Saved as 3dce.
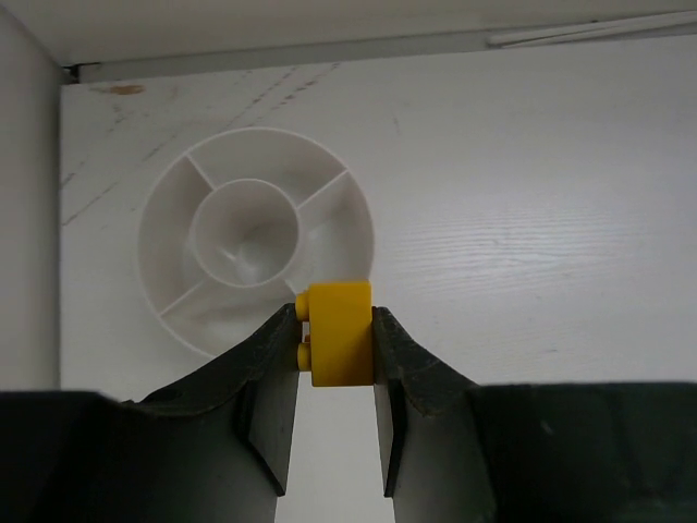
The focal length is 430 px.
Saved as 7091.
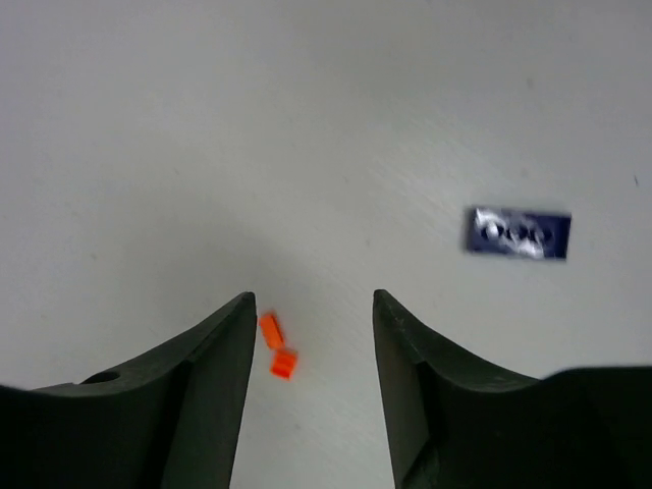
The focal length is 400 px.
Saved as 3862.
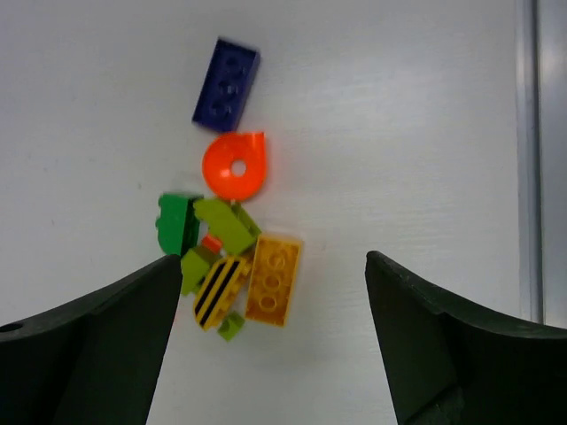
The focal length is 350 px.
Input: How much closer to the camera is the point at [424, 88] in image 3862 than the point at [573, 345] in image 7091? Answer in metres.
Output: 0.039 m
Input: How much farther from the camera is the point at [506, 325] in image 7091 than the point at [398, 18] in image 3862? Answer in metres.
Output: 0.044 m
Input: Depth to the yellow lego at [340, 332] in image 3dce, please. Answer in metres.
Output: 0.129 m
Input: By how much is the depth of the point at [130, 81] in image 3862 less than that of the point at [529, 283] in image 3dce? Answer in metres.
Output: 0.084 m
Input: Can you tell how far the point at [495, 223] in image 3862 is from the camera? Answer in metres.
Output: 0.247 m
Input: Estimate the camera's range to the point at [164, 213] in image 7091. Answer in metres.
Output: 0.292 m
